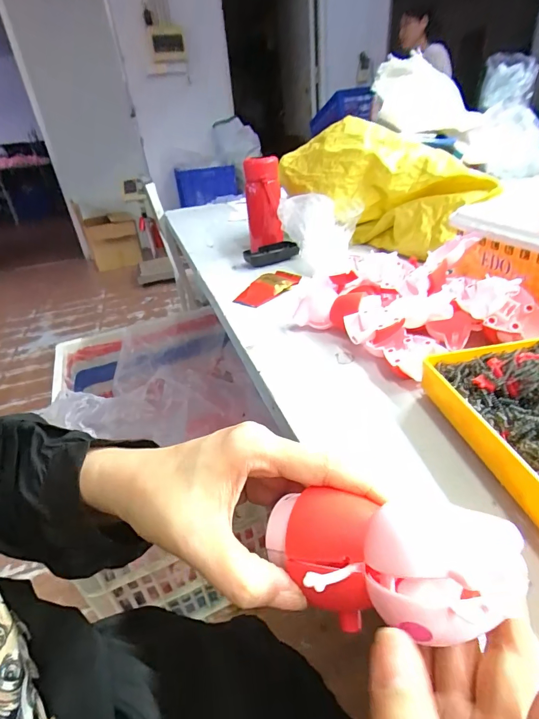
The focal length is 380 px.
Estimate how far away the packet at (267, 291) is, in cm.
61.8
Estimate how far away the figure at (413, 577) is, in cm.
16.1
